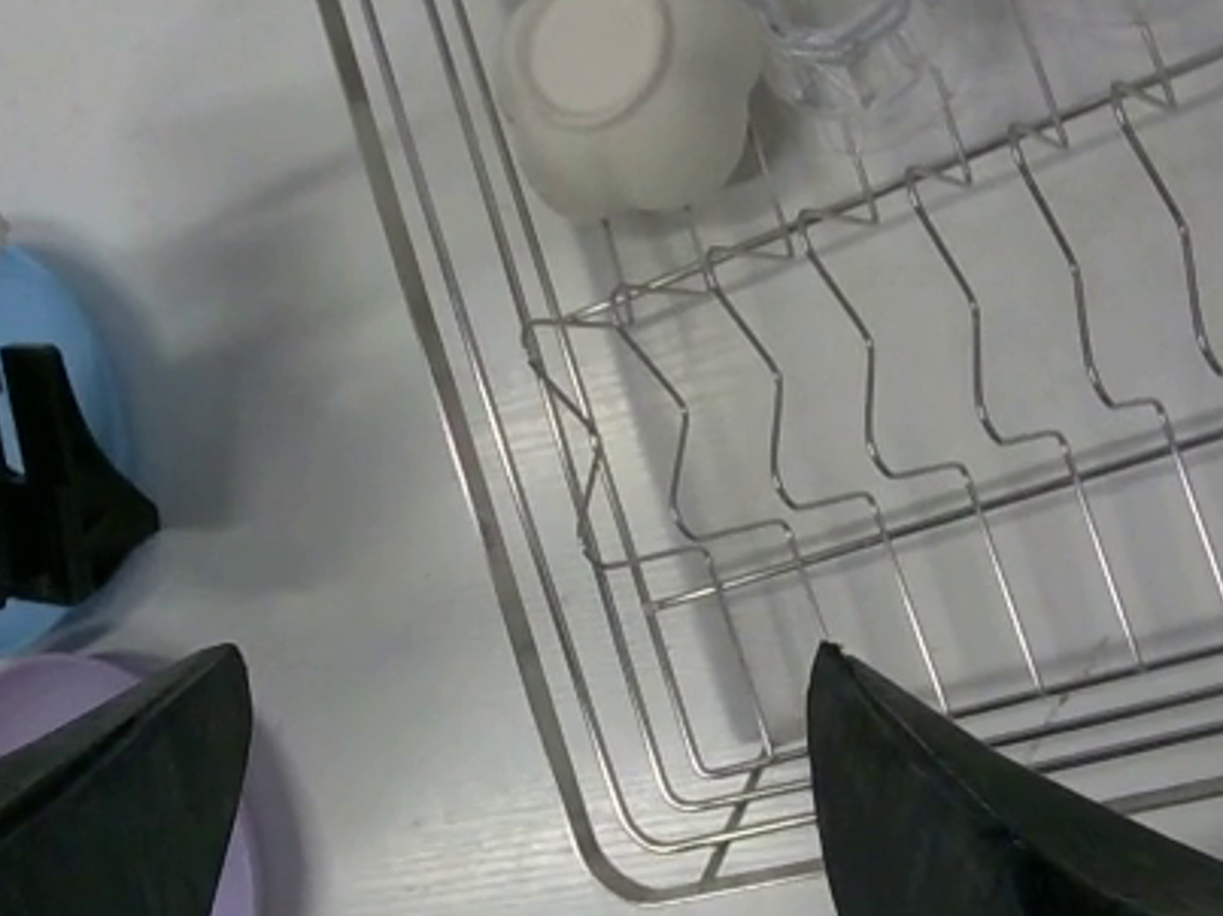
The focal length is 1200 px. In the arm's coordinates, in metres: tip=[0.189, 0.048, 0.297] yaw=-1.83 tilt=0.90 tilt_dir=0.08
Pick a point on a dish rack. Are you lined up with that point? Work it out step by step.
Dish rack: pixel (1090, 401)
Going straight down, the gripper lands at: (880, 548)
Offset right in the image ≈ 0.068 m
Offset up in the image ≈ 0.049 m
Image right, in the arm's axes = (cos(yaw), sin(yaw)) = (cos(-1.83), sin(-1.83)) = (-0.256, -0.967)
Image up, in the arm's axes = (-sin(yaw), cos(yaw)) = (0.967, -0.256)
Move = offset right × image right + offset up × image up = 0.068 × (-0.256, -0.967) + 0.049 × (0.967, -0.256) = (0.030, -0.078) m
Target = tip + move = (0.189, 0.048) + (0.030, -0.078) = (0.219, -0.030) m
Length of the move = √(0.030² + (-0.078)²) = 0.084 m
Lined up (within 0.02 m)? 0.084 ≥ 0.02, so no
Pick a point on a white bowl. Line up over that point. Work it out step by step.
White bowl: pixel (632, 65)
Going straight down, the gripper lands at: (880, 548)
Offset right in the image ≈ -0.068 m
Offset up in the image ≈ 0.155 m
Image right, in the arm's axes = (cos(yaw), sin(yaw)) = (cos(-1.83), sin(-1.83)) = (-0.256, -0.967)
Image up, in the arm's axes = (-sin(yaw), cos(yaw)) = (0.967, -0.256)
Move = offset right × image right + offset up × image up = -0.068 × (-0.256, -0.967) + 0.155 × (0.967, -0.256) = (0.167, 0.026) m
Target = tip + move = (0.189, 0.048) + (0.167, 0.026) = (0.356, 0.074) m
Length of the move = √(0.167² + 0.026²) = 0.169 m
Lined up already (within 0.02 m)? 0.169 ≥ 0.02, so no
